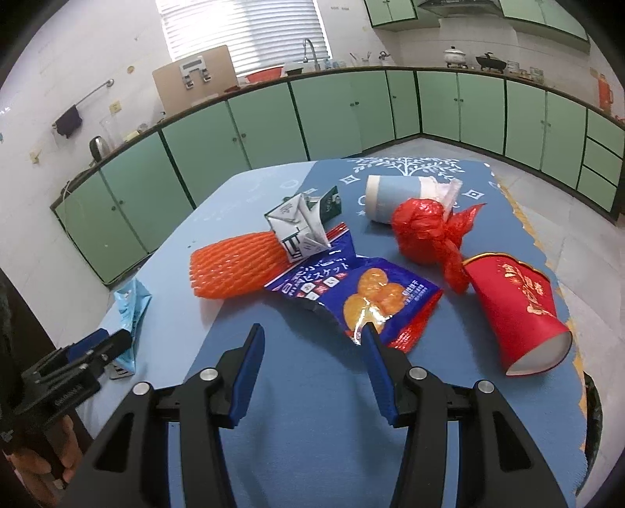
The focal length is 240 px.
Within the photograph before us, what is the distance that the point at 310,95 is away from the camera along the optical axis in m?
1.378

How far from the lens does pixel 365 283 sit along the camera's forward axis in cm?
15.9

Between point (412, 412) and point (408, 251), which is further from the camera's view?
point (408, 251)

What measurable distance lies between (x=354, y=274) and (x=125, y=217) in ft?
5.277

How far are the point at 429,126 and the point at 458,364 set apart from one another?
8.551ft

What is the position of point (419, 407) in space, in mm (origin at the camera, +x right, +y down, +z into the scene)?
(32, 43, 58)

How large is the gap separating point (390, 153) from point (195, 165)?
1555mm

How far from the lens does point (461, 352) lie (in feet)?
0.446

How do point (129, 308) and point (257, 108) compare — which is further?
point (257, 108)

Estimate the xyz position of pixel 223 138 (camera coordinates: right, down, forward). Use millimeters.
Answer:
(-560, -800, 1278)

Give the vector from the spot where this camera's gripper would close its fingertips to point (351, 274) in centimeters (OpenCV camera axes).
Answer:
(2.6, -3.1, 3.8)

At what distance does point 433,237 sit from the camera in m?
0.171

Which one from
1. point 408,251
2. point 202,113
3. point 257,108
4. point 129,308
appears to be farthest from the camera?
point 257,108

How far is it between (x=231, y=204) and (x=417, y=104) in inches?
95.84

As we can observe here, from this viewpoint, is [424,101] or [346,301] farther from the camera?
[424,101]

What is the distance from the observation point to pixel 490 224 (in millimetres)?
220

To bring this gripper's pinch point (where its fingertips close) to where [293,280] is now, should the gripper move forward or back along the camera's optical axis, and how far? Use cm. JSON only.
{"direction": "forward", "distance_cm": 5.4}

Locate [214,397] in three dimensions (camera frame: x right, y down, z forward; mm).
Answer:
(-33, 44, 66)

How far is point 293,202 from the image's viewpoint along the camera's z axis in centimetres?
19.0

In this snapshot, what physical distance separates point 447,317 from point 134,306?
1.041 ft

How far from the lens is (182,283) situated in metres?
0.265

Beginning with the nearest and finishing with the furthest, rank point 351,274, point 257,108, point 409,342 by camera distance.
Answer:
1. point 409,342
2. point 351,274
3. point 257,108

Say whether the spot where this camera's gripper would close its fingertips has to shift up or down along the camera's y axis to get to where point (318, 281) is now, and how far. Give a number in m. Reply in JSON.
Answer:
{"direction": "up", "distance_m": 0.026}

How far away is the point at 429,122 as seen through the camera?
6.271 ft

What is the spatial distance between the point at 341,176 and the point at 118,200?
146.1 centimetres

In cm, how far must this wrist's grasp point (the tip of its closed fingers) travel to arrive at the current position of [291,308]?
7.4

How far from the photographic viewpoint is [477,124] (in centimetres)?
146.2
